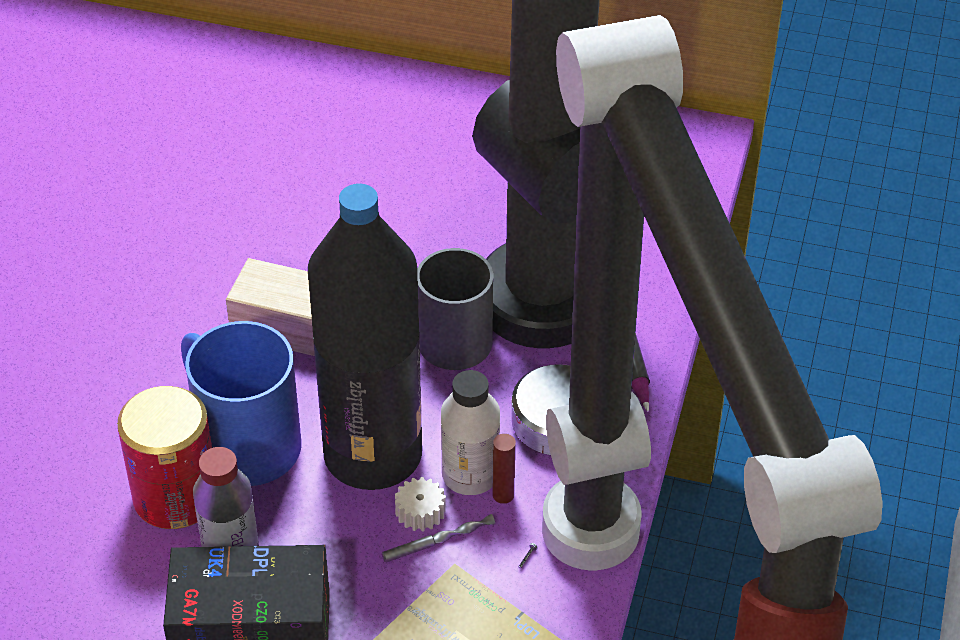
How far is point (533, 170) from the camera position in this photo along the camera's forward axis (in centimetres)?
166.3

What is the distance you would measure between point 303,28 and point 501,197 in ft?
1.07

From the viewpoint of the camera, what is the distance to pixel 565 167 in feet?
5.45

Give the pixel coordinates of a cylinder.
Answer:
(504, 468)

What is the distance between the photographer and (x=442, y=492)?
168.3 centimetres

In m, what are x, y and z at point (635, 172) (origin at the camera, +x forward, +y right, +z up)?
(1.290, 0.102, 0.097)

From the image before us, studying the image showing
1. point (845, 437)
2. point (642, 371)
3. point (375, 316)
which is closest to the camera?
point (845, 437)

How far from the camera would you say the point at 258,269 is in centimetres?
181.5

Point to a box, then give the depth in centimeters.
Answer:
[247, 593], 155.1 centimeters

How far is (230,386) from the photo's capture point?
1.74m

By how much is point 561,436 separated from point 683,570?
0.89 meters

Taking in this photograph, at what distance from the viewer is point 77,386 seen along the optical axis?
1.79m

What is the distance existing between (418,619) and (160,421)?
0.879 ft

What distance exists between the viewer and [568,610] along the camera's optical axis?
162.4cm

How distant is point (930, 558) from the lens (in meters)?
2.41

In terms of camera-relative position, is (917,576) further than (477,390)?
Yes

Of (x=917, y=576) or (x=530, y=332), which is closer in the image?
(x=530, y=332)

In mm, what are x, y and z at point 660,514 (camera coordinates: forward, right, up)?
(2457, 227, -244)

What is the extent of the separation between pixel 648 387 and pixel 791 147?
4.035 feet
